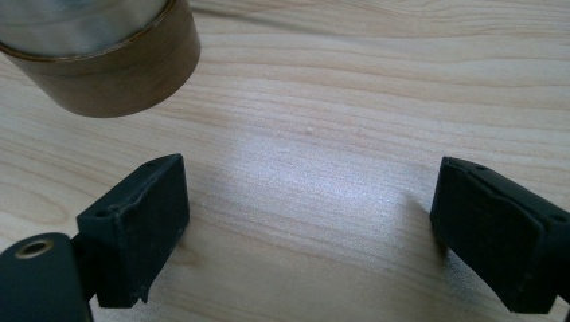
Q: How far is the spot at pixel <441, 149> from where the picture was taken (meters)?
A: 0.112 m from the camera.
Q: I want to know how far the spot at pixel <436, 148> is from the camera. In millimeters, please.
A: 113 mm from the camera.
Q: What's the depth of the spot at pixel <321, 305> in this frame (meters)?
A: I'd estimate 0.088 m.
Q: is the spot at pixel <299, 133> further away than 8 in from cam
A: Nope
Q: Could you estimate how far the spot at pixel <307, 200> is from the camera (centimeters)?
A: Close to 10.3 cm.
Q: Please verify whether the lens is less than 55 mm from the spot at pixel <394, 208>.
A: Nope
